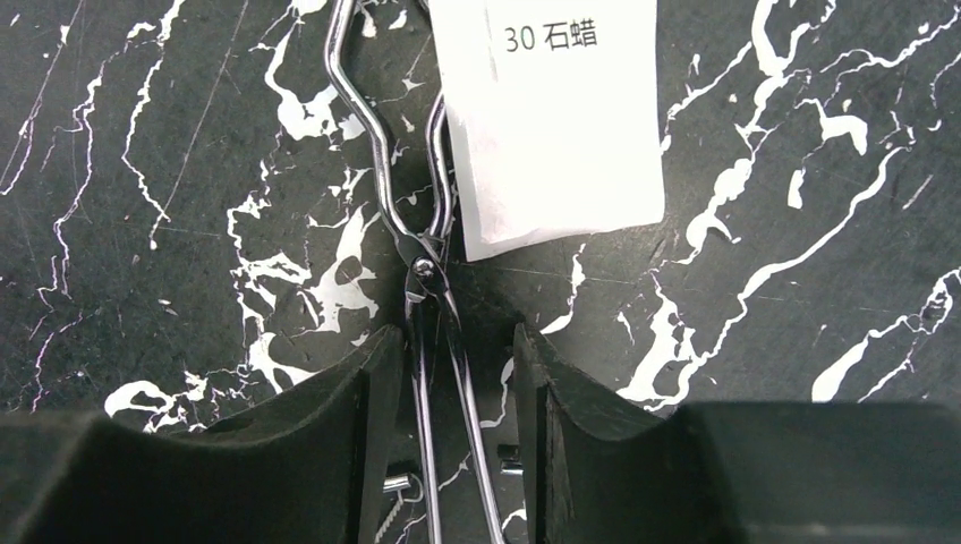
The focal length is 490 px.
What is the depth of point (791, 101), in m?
0.14
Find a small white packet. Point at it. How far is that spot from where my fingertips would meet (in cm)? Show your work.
Where the fingertips would meet: at (455, 335), depth ≈ 14.9 cm
Small white packet: at (549, 65), depth ≈ 12.5 cm
Ahead = object depth - fingertip depth = 12.5 - 14.9 = -2.4 cm
Right of the fingertips ≈ 2.5 cm
Down from the fingertips ≈ -7.2 cm
Straight-line distance = √(ahead² + right² + down²) = √((-2.4)² + 2.5² + (-7.2)²) = 8.0 cm
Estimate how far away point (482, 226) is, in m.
0.13
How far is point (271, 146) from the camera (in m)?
0.14
